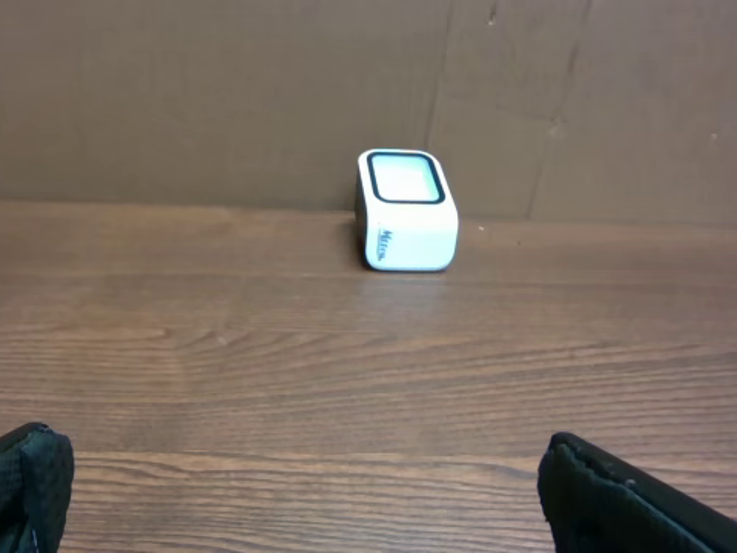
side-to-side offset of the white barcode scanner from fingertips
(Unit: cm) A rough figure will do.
right 10 centimetres
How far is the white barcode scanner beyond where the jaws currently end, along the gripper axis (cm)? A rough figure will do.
approximately 39 centimetres
